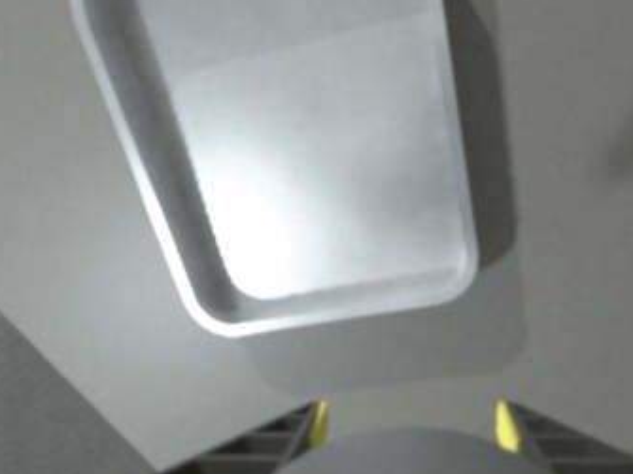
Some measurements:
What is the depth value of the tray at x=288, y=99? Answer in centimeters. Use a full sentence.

The distance between the lens and the tray at x=288, y=99 is 25 centimetres.

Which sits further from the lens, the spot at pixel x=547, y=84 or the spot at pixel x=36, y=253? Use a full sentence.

Between the spot at pixel x=547, y=84 and the spot at pixel x=36, y=253, the one that lies farther from the camera is the spot at pixel x=36, y=253.

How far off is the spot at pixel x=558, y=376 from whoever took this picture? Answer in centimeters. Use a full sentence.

The spot at pixel x=558, y=376 lies at roughly 26 centimetres from the camera.

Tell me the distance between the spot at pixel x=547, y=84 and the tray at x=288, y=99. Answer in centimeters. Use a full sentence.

Between the spot at pixel x=547, y=84 and the tray at x=288, y=99, the distance is 12 centimetres.

